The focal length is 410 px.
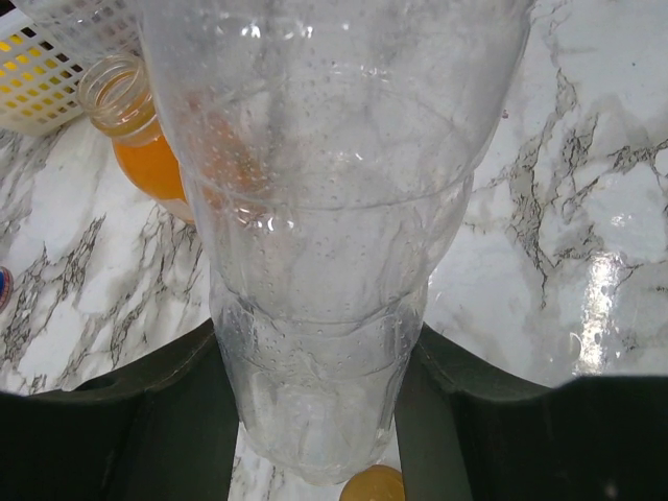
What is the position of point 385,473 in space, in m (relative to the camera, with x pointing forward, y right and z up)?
(0.197, 0.024, -0.106)

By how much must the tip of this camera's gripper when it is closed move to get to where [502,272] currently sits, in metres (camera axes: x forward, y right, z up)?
(0.077, 0.098, 0.009)

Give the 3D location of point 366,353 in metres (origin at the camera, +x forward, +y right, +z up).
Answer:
(0.090, 0.007, -0.022)

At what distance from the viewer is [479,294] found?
0.225 meters

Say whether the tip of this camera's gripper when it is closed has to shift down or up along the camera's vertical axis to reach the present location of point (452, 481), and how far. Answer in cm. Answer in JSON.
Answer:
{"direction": "down", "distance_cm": 2.0}

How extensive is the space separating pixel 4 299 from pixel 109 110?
0.721 feet

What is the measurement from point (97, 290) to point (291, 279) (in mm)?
277

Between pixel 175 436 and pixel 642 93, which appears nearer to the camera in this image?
pixel 175 436

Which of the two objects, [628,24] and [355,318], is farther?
[628,24]

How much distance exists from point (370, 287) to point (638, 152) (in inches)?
9.22

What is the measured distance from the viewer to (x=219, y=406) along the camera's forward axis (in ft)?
0.355

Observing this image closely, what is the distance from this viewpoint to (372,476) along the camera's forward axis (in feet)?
0.647

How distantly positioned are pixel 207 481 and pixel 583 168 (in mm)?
245

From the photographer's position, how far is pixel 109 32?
0.731ft

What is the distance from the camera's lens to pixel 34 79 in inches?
12.18

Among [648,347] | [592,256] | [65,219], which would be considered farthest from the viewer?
[65,219]

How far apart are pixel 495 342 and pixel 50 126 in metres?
0.402

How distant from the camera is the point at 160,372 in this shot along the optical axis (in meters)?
0.082

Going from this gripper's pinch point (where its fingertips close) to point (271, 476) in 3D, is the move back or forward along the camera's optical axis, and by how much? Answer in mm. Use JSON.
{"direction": "forward", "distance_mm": 70}

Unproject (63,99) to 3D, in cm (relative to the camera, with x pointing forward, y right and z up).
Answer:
(33.9, -23.0, 13.1)

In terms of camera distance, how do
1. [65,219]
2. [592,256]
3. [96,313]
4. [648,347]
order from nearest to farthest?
[648,347]
[592,256]
[96,313]
[65,219]

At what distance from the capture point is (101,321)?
0.932ft

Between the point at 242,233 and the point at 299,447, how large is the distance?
70 millimetres

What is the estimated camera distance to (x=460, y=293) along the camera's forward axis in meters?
0.228

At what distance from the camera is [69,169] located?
35.1 centimetres

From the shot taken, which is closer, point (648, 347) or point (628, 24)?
point (648, 347)

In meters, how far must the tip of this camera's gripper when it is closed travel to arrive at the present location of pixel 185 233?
0.180
